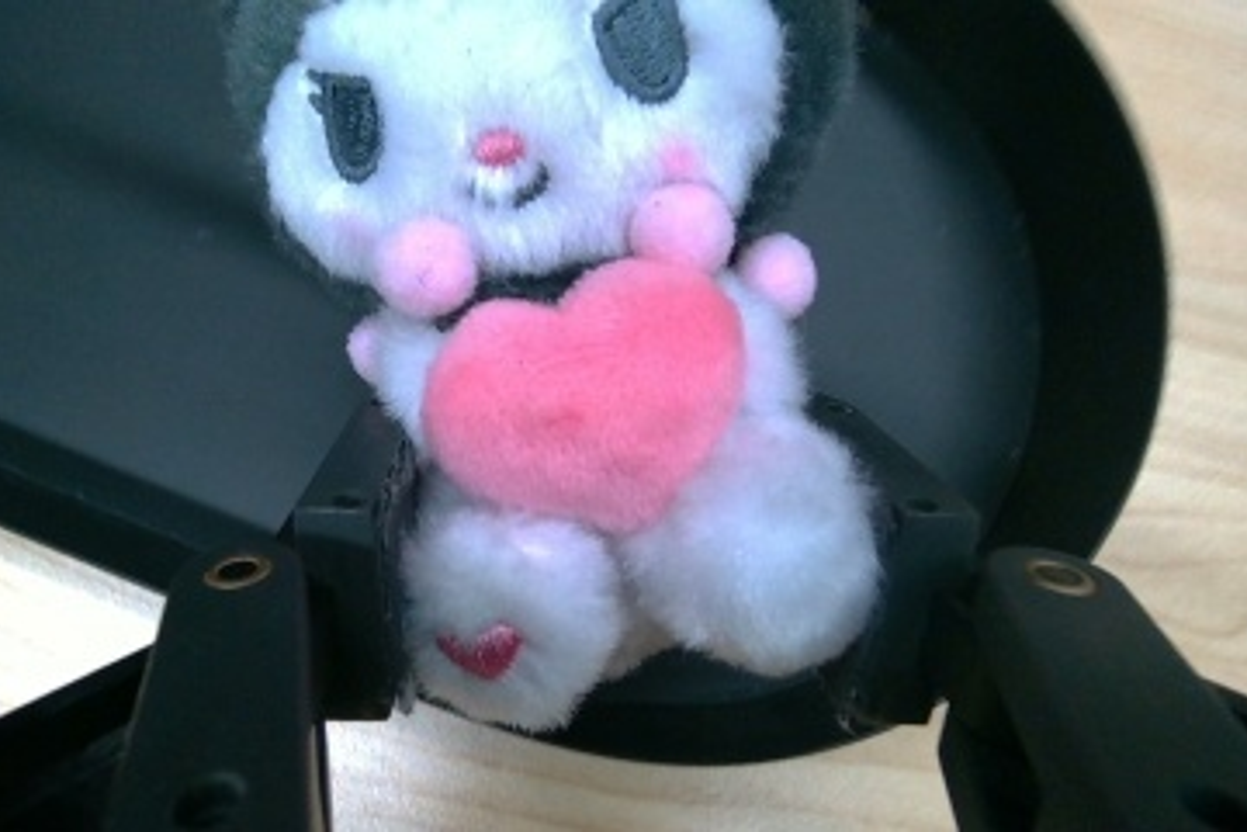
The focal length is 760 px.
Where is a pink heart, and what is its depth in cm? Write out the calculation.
Location: (587, 390)
Edges: (445, 348), (730, 420)
Span in pixels = √((730 − 445)² + (420 − 348)²) = 294 px
Actual span ≈ 2.8 cm
Distance = focal length × actual span / span in pixels = 760 × 2.8 / 294 = 7.2 cm
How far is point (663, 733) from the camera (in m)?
0.12
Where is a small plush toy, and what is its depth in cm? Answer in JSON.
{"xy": [531, 154], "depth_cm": 7.4}
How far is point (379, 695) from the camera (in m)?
0.08
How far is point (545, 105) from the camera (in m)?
0.07
